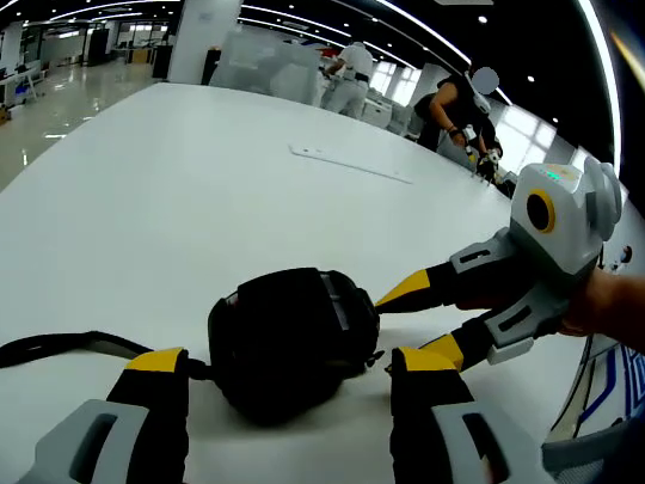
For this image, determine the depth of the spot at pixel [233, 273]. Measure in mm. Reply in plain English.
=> The spot at pixel [233, 273] appears at a camera distance of 200 mm.
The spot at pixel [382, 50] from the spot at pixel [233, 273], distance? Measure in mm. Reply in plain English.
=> The 3D distance between the spot at pixel [382, 50] and the spot at pixel [233, 273] comes to 6944 mm.
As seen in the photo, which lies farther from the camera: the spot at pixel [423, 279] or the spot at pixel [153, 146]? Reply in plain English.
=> Checking the spot at pixel [423, 279] against the spot at pixel [153, 146], the farther from the camera turns out to be the spot at pixel [153, 146].
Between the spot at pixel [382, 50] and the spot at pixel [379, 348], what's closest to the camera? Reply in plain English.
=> Of the spot at pixel [382, 50] and the spot at pixel [379, 348], the camera is closer to the spot at pixel [379, 348].
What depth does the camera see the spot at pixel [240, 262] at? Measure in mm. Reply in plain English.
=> In camera coordinates, the spot at pixel [240, 262] has a depth of 212 mm.
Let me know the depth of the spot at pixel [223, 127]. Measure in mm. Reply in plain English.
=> Looking through the camera, the spot at pixel [223, 127] is about 457 mm away.
